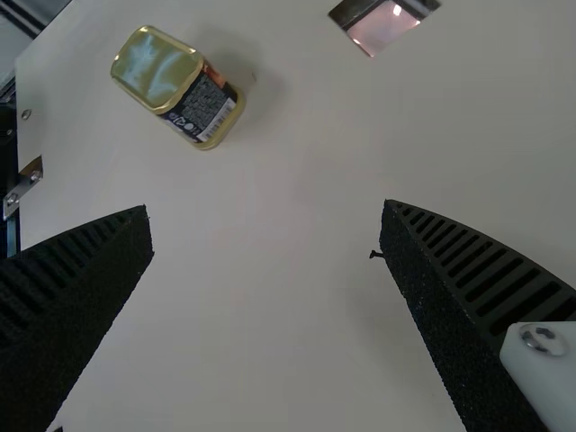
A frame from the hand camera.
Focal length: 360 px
In camera coordinates, the surface at column 444, row 269 has a depth of 85 mm.
Out of the surface at column 519, row 38 and the pale barcode located at column 216, row 122, closest to the camera is the surface at column 519, row 38.
From the surface at column 467, row 23 to the dark label located at column 193, row 107 it is 173 mm.
In this image, the depth of the surface at column 307, row 272 is roughly 199 mm.
The estimated depth of the dark label located at column 193, row 107 from the camera is 234 mm.
Of the surface at column 490, row 227 and the surface at column 312, row 87, the camera is closer to the surface at column 490, row 227.
Seen from the camera, the surface at column 467, row 23 lies at a depth of 201 mm.
The surface at column 279, row 291 sits 203 mm from the camera.
